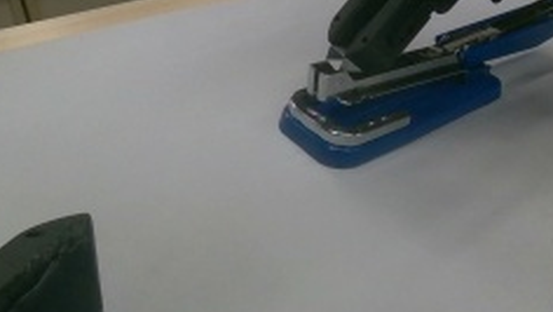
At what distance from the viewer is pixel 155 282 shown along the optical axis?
0.19 m

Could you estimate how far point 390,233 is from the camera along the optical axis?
213mm

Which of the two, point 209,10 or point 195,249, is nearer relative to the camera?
point 195,249

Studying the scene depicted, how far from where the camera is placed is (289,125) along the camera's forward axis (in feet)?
0.88

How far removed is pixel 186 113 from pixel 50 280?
220mm

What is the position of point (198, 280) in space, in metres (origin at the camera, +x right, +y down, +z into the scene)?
(-0.030, 0.048, 0.190)

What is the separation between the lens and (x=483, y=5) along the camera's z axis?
43.7cm

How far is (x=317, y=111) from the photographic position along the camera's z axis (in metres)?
0.26

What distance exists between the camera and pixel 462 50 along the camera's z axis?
291mm

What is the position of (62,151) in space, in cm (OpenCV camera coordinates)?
(-10.9, -0.2, 25.7)

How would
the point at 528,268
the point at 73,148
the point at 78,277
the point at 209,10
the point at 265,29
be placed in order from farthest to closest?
the point at 209,10, the point at 265,29, the point at 73,148, the point at 528,268, the point at 78,277

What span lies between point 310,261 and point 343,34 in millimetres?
121

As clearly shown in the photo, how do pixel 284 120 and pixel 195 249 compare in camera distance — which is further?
pixel 284 120

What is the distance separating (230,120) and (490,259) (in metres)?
0.15

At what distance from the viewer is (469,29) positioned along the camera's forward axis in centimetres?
31.1

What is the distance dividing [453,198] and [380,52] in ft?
0.25

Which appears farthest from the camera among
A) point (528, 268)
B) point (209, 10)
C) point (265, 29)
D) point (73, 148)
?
point (209, 10)

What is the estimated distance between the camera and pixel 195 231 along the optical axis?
0.698 ft

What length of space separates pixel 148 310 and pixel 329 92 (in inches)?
5.23

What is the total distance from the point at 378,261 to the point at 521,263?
0.189 ft

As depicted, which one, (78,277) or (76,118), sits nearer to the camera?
(78,277)

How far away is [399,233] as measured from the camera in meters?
0.21

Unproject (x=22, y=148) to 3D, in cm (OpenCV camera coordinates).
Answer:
(-13.0, -0.3, 25.9)
